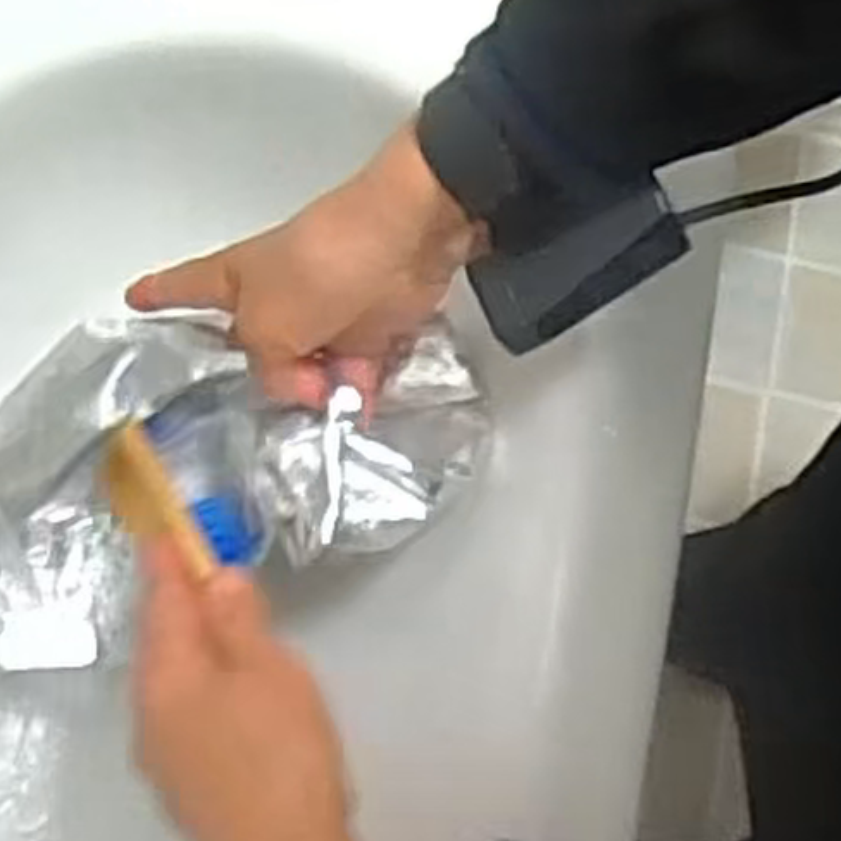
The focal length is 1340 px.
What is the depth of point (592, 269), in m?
0.439
